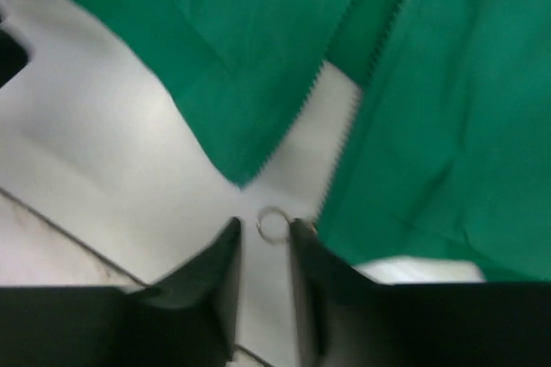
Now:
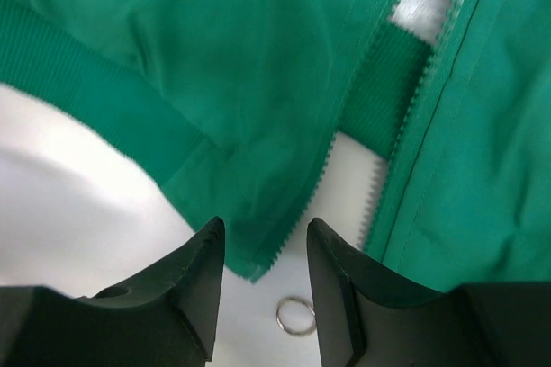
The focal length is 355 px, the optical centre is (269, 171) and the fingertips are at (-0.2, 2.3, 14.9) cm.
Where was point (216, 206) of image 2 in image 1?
[219, 121]
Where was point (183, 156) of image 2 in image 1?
[196, 75]
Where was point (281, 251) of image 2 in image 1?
[268, 163]
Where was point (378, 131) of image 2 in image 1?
[358, 61]
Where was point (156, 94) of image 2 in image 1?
[182, 17]
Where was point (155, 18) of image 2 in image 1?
out of view
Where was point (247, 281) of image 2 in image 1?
[235, 187]
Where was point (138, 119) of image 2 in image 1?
[164, 37]
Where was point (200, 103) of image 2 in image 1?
[217, 28]
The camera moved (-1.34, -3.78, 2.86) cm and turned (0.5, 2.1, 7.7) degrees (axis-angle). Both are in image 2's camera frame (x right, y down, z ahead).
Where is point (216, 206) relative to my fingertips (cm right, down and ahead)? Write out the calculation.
Match in image 1: (219, 121)
Lens distortion: small
Corrected for the turn = (219, 121) rotated by (-0.5, -2.1, -7.7) degrees = (200, 132)
Disparity in y = 132 - 206 = -74 px
Pixels from centre = 132 - 171 = -39 px
Depth = (focal length * move down - pixels from centre * move ahead) / disparity = (355 * (-3.78) - (-39) * 2.86) / (-74) = (-1341.9 - (-111.54)) / (-74) = -1230.36 / (-74) = 16.6 cm
Right of the camera = (x - centre x) * depth / focal length = (216 - 269) * 16.6 / 355 = -2.5 cm
Down from the camera = (y - centre y) * depth / focal length = (206 - 171) * 16.6 / 355 = 1.6 cm
Offset = (right, down, depth) - fingertips = (-2.5, 1.6, 16.6) - (-0.2, 2.3, 14.9) = (-2.3, -0.7, 1.7) cm
Between the fingers? no
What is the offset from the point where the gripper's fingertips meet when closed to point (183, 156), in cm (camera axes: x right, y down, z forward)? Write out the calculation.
Match in image 1: (196, 75)
Lens distortion: small
Corrected for the turn = (196, 75) rotated by (-0.5, -2.1, -7.7) degrees = (170, 89)
Disparity in y = 89 - 156 = -67 px
Pixels from centre = 89 - 171 = -82 px
Depth = (focal length * move down - pixels from centre * move ahead) / disparity = (355 * (-3.78) - (-82) * 2.86) / (-67) = (-1341.9 - (-234.52)) / (-67) = -1107.38 / (-67) = 16.5 cm
Right of the camera = (x - centre x) * depth / focal length = (183 - 269) * 16.5 / 355 = -4.0 cm
Down from the camera = (y - centre y) * depth / focal length = (156 - 171) * 16.5 / 355 = -0.7 cm
Offset = (right, down, depth) - fingertips = (-4.0, -0.7, 16.5) - (-0.2, 2.3, 14.9) = (-3.8, -3.0, 1.6) cm
Between the fingers? no
